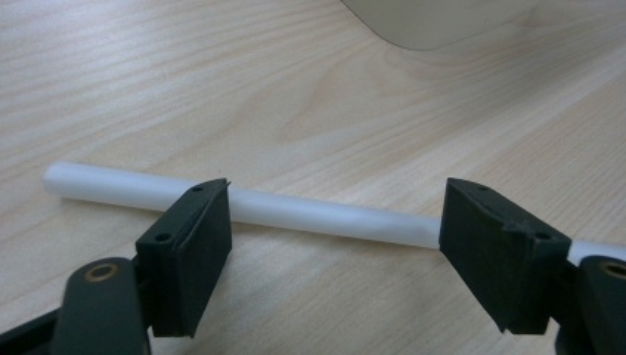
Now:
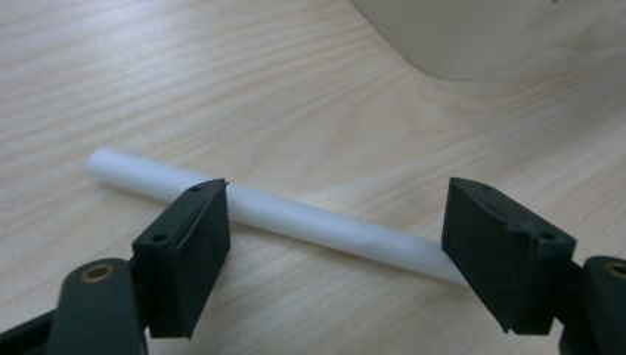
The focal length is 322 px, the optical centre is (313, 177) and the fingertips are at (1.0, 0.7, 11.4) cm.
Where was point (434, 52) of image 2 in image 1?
[398, 23]
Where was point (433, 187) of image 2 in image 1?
[400, 139]
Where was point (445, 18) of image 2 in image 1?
out of view
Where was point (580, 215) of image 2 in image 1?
[527, 160]
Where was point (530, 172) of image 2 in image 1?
[484, 126]
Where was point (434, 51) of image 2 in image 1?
[398, 21]
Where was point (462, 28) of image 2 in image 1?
out of view
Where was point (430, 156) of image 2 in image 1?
[396, 112]
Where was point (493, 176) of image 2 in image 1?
[452, 130]
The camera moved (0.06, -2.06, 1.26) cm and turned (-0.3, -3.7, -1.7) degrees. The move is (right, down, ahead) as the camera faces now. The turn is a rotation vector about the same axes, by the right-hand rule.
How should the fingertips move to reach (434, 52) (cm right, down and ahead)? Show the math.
Same point in image 1: (398, 23)
Lens distortion: small
Without the rotation = (398, 23) rotated by (0.3, 3.7, 1.7) degrees = (426, 21)
Disparity in y = 21 - 52 = -31 px
Pixels from centre = 21 - 177 = -156 px
Depth = (focal length * move down - pixels from centre * move ahead) / disparity = (322 * (-2.06) - (-156) * 1.26) / (-31) = (-663.32 - (-196.56)) / (-31) = -466.76 / (-31) = 15.1 cm
Right of the camera = (x - centre x) * depth / focal length = (434 - 313) * 15.1 / 322 = 5.7 cm
Down from the camera = (y - centre y) * depth / focal length = (52 - 177) * 15.1 / 322 = -5.9 cm
Offset = (right, down, depth) - fingertips = (5.7, -5.9, 15.1) - (1.0, 0.7, 11.4) = (4.7, -6.6, 3.7) cm
Would closing now pinch that exact spot? no
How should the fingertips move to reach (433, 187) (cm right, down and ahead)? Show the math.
Same point in image 1: (400, 139)
Lens distortion: small
Without the rotation = (400, 139) rotated by (0.3, 3.7, 1.7) degrees = (424, 139)
Disparity in y = 139 - 187 = -48 px
Pixels from centre = 139 - 177 = -38 px
Depth = (focal length * move down - pixels from centre * move ahead) / disparity = (322 * (-2.06) - (-38) * 1.26) / (-48) = (-663.32 - (-47.88)) / (-48) = -615.44 / (-48) = 12.8 cm
Right of the camera = (x - centre x) * depth / focal length = (433 - 313) * 12.8 / 322 = 4.8 cm
Down from the camera = (y - centre y) * depth / focal length = (187 - 177) * 12.8 / 322 = 0.4 cm
Offset = (right, down, depth) - fingertips = (4.8, 0.4, 12.8) - (1.0, 0.7, 11.4) = (3.8, -0.3, 1.4) cm
Would closing now pinch that exact spot? maybe
